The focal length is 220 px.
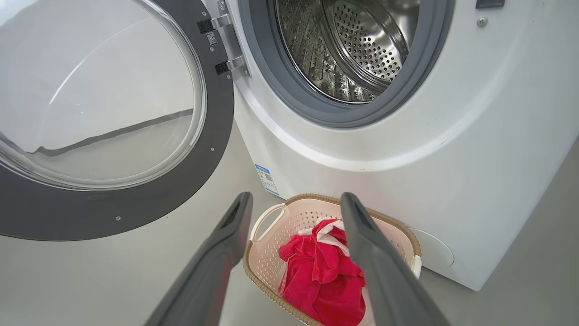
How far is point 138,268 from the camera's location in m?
0.630

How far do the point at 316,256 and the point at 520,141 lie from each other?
33.2 cm

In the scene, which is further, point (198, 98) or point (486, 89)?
point (198, 98)

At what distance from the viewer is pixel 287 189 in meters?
0.623

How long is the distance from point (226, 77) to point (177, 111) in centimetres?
11.7

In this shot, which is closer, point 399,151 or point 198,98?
point 399,151

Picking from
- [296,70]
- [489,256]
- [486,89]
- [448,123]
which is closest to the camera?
[486,89]

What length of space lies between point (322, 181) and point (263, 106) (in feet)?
0.694

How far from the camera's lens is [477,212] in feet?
0.928

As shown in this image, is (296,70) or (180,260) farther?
(180,260)

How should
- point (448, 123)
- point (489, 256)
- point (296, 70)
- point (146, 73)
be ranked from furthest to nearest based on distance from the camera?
point (296, 70) → point (146, 73) → point (489, 256) → point (448, 123)

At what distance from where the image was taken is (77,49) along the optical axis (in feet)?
1.000

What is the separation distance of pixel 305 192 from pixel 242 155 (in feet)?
1.606

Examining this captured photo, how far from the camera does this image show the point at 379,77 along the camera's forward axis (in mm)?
621

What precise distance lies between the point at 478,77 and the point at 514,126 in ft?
0.192

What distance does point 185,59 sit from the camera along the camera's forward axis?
39.6 cm

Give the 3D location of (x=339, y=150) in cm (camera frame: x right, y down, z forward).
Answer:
(9.7, -2.1, 41.6)

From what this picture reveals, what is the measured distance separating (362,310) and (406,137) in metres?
0.289

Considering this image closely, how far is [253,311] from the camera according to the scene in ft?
1.506

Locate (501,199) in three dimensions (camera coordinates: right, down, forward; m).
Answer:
(0.253, 0.045, 0.253)

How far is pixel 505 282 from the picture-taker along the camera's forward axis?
385 mm

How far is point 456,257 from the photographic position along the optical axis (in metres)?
0.350

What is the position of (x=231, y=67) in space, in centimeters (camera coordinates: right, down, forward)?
(-11.2, -18.9, 44.4)
